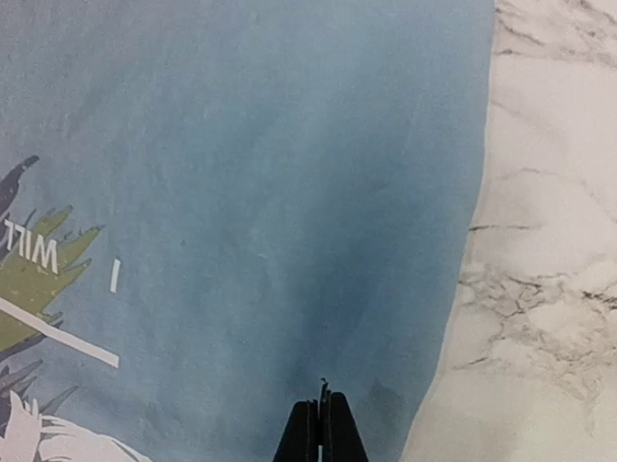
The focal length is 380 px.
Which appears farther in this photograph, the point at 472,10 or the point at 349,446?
the point at 472,10

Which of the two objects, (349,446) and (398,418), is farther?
(398,418)

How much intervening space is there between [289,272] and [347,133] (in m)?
0.049

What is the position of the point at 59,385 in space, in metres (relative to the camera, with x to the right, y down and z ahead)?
(-0.100, 0.063, 0.121)

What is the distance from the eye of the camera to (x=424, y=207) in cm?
11.7

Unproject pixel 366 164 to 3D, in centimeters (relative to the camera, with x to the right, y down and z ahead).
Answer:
(1.9, -2.1, 12.0)

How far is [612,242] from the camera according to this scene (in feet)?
0.362

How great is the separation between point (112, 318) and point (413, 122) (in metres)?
0.126

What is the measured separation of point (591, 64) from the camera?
11.5 centimetres

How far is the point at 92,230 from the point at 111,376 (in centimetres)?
5.5

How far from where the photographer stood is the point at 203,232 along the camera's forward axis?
0.123m

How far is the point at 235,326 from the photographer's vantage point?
121 mm

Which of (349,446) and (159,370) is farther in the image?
(159,370)

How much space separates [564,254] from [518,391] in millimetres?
51

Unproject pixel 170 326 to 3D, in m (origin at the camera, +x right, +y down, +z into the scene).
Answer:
(-0.047, 0.033, 0.122)

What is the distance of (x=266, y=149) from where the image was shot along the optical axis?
12.3 cm

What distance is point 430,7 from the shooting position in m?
0.120

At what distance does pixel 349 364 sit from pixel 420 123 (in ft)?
0.270

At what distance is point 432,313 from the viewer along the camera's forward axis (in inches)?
4.51

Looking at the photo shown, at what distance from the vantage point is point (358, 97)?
0.397 feet

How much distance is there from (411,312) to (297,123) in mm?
72
